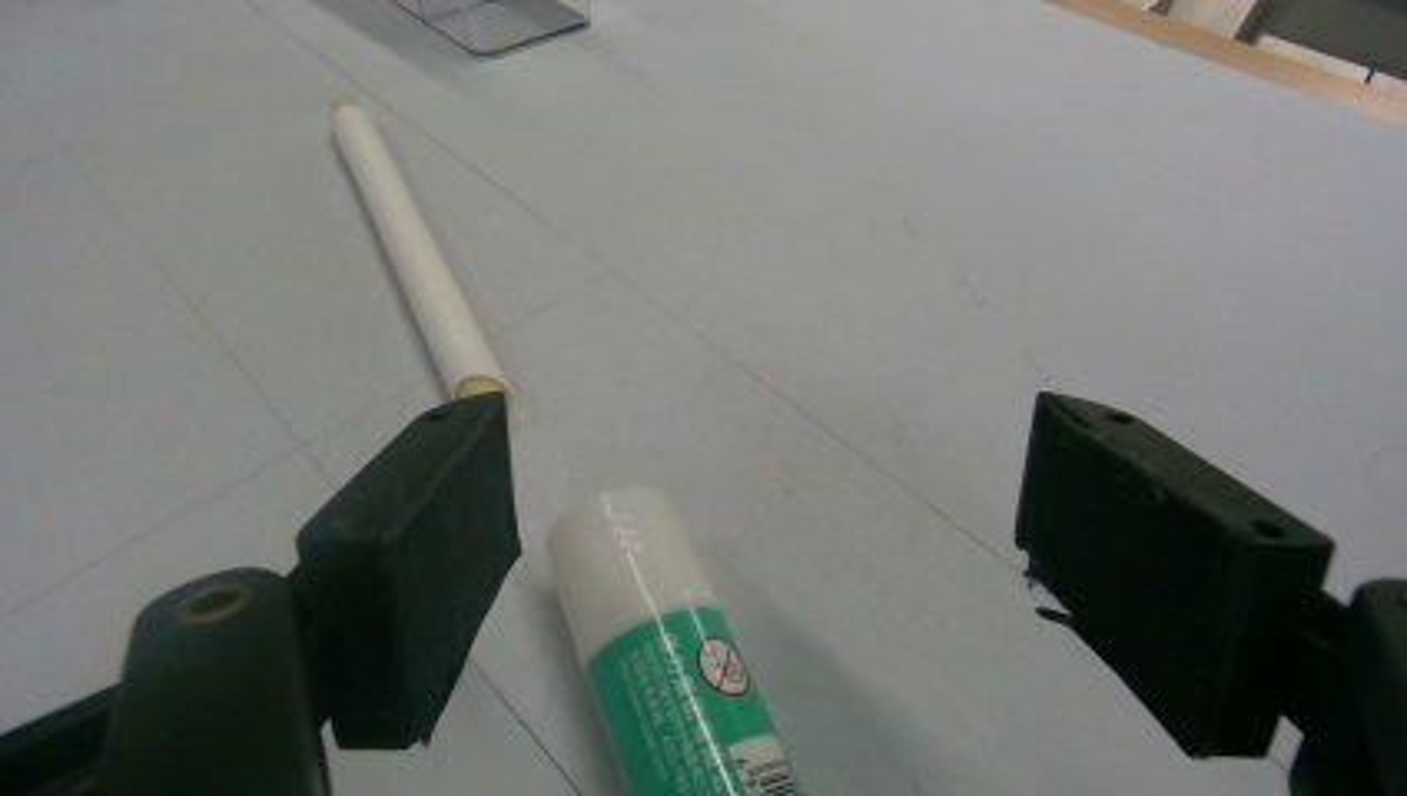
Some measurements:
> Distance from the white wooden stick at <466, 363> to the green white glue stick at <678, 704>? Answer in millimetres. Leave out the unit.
94
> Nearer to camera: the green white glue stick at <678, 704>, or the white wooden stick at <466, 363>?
green white glue stick
